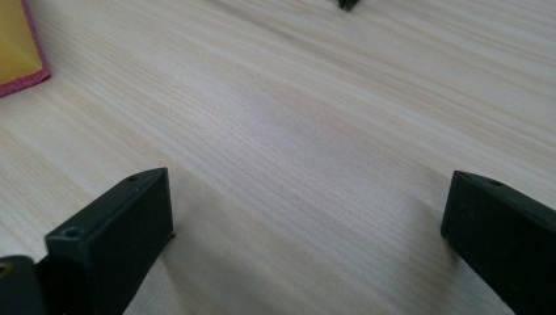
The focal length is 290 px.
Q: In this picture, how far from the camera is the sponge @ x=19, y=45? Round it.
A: 4 in
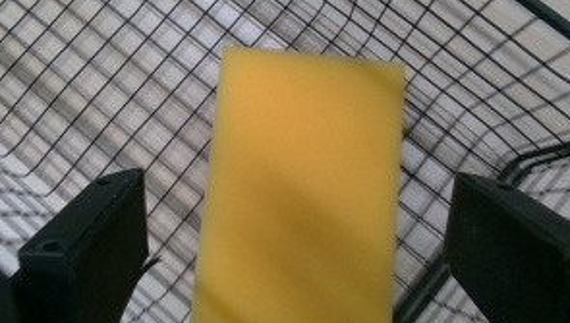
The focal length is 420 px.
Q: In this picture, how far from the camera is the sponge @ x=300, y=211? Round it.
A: 6 in
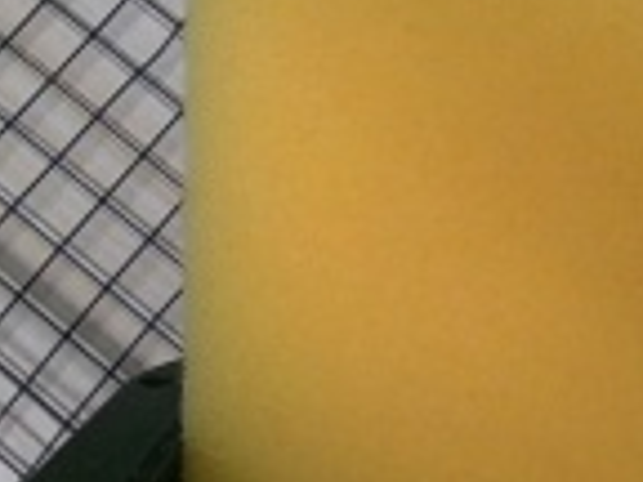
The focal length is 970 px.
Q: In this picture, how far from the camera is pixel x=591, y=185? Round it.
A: 3 in
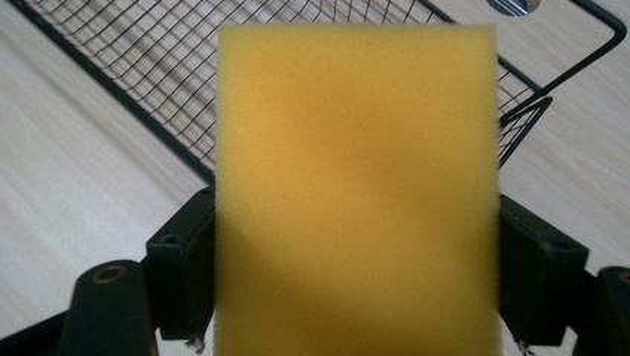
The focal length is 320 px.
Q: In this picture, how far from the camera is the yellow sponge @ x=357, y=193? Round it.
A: 3 in
